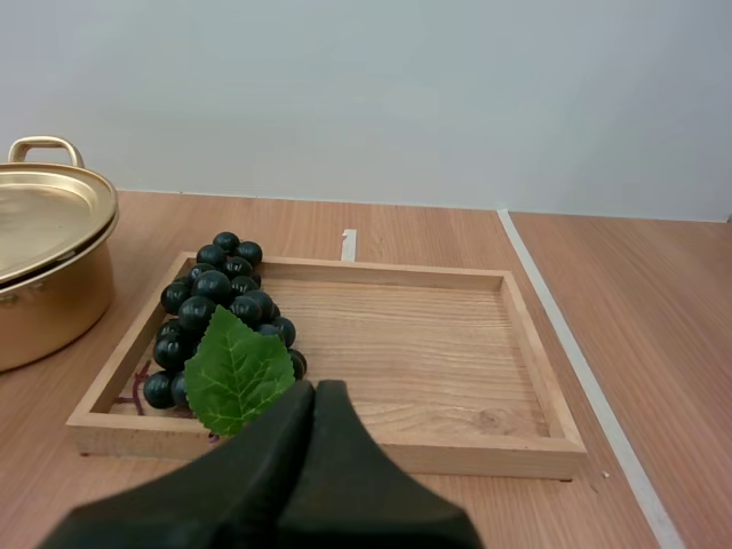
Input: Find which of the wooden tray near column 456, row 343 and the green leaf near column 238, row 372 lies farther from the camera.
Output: The wooden tray.
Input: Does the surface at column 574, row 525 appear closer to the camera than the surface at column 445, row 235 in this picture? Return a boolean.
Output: True
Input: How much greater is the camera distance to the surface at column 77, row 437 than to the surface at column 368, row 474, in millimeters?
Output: 157 millimetres.
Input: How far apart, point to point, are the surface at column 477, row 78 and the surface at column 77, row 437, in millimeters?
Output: 413 millimetres.
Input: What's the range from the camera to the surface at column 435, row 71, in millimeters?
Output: 409 millimetres.
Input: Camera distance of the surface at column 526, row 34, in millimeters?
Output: 390 millimetres.
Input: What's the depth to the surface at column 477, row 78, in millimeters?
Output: 413 millimetres.
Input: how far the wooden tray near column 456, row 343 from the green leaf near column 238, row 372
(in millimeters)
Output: 150 millimetres.
